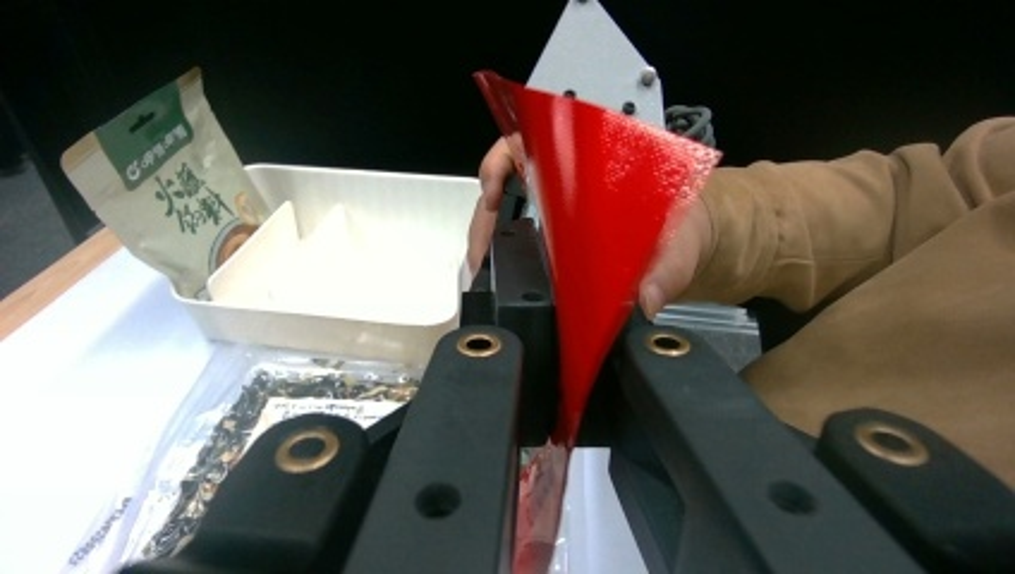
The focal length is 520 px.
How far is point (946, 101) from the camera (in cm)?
57.3
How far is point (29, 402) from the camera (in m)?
0.362
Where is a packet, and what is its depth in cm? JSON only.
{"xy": [154, 168], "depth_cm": 35.5}
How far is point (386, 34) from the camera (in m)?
0.652
